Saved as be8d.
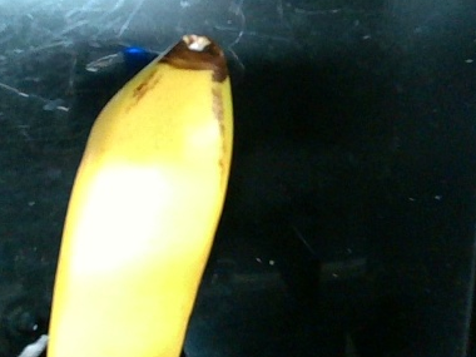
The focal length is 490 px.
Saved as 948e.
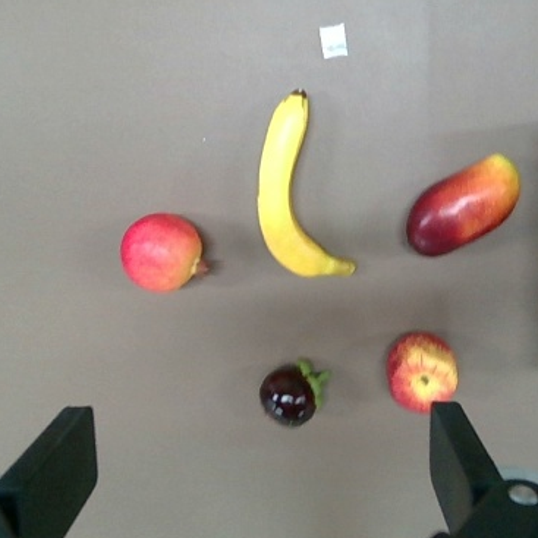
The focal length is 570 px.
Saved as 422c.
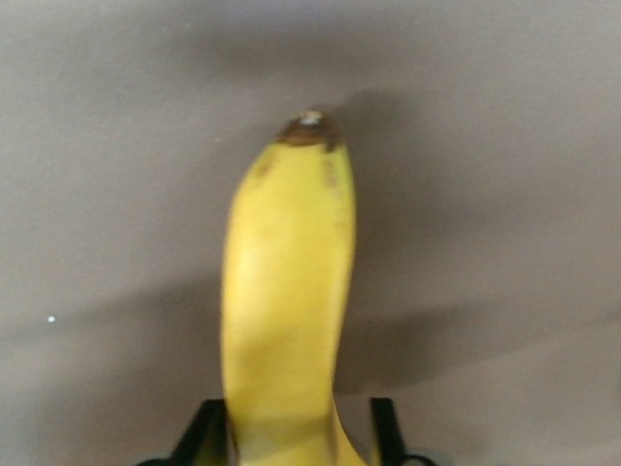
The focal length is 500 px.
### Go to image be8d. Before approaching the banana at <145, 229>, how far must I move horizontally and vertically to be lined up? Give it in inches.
left by 0.4, up by 2.1

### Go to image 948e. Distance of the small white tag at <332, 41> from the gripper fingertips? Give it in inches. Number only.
17.7

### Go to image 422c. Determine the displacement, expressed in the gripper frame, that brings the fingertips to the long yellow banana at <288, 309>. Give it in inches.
left by 0.0, up by 1.9, back by 1.4

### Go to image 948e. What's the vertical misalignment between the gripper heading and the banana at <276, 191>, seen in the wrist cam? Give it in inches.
up by 1.5

